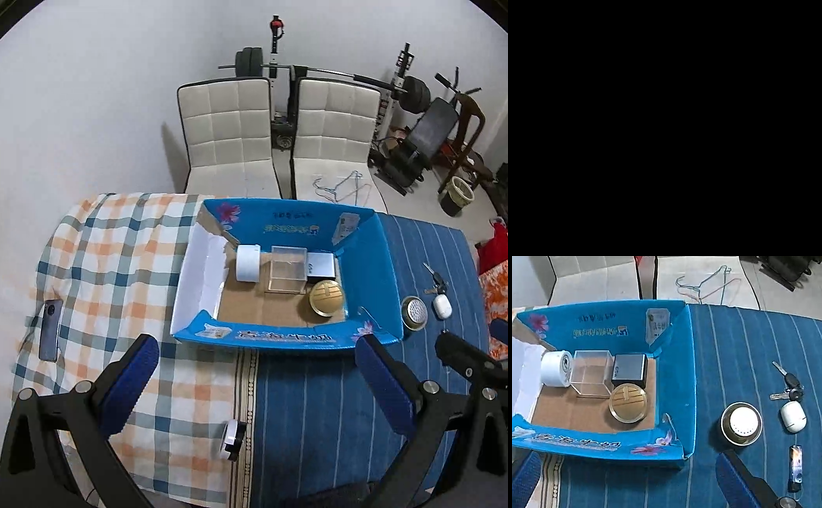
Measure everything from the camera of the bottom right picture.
> does point (x=594, y=317) sit further than 0.23 meters away from the lens
[a] Yes
[b] No
a
> does the round metal tin @ (x=741, y=423) sit further than 0.5 meters away from the lens
[a] No
[b] Yes
a
> does the round gold tin @ (x=628, y=407) sit further than 0.29 meters away from the lens
[a] No
[b] Yes
b
> does the grey case @ (x=629, y=367) sit further than 0.7 meters away from the lens
[a] No
[b] Yes
a
> does the white roll @ (x=556, y=374) sit further than 0.28 meters away from the lens
[a] No
[b] Yes
b
